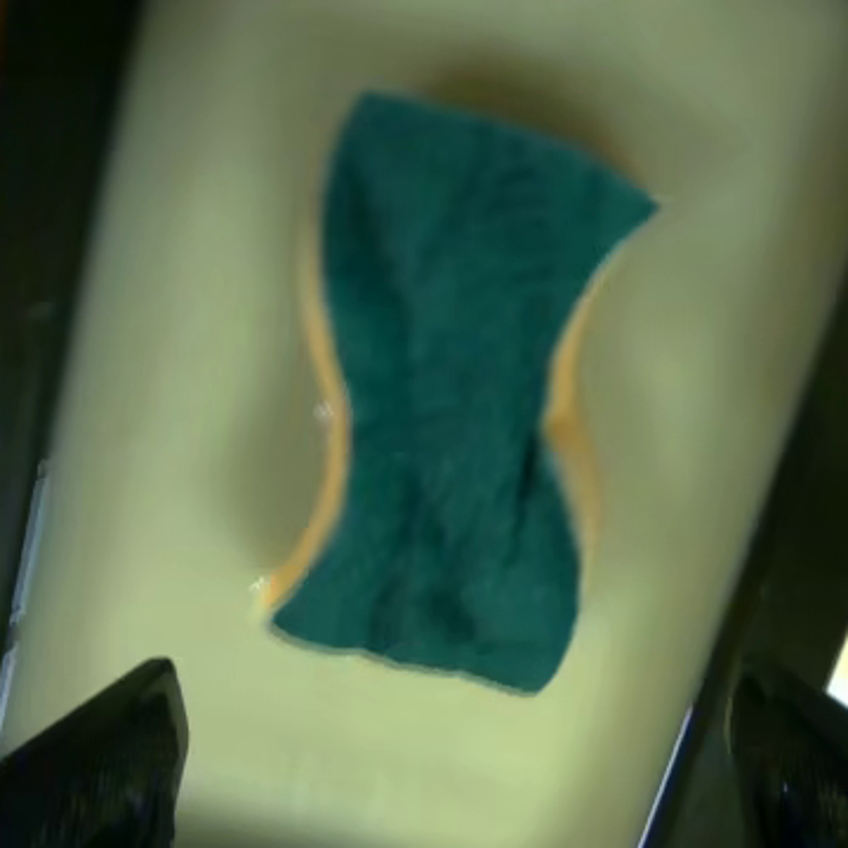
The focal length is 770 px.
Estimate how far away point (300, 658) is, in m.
0.197
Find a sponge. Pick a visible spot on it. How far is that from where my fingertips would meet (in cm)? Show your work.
Where the fingertips would meet: pixel (453, 696), depth: about 9.5 cm
Sponge: pixel (477, 215), depth: about 15.1 cm
Forward = object depth - fingertip depth = 15.1 - 9.5 = 5.6 cm
Right of the fingertips: about 0.4 cm
Down from the fingertips: about -7.5 cm
Distance = sqrt(forward^2 + right^2 + down^2) = sqrt(5.6^2 + 0.4^2 + (-7.5)^2) = 9.4 cm
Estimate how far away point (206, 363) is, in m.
0.187
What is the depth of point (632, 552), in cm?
19.5
